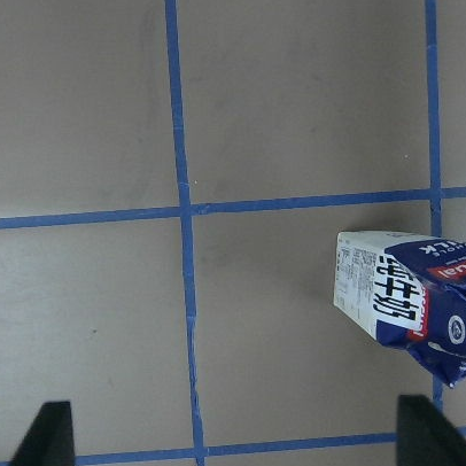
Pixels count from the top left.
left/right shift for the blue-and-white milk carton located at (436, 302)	Right 15.0 cm.
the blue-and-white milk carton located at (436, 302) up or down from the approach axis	Down.
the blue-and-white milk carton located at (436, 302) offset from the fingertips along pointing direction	19.4 cm.
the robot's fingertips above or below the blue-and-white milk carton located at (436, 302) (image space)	Below.
